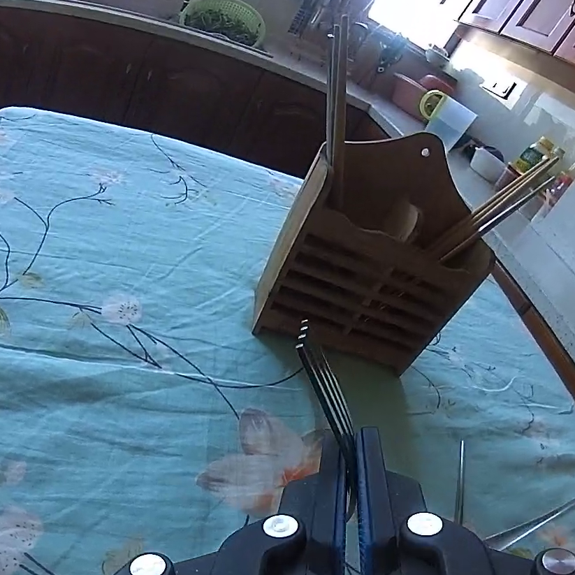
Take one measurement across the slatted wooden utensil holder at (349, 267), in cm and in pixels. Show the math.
Actual span ≈ 19.9 cm
Opposite edges: (341, 351), (434, 136)
Apparent span = √((434 - 341)² + (351 - 136)²) = 234 px
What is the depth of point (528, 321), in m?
0.73
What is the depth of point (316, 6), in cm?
135.7
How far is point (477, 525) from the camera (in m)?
0.32
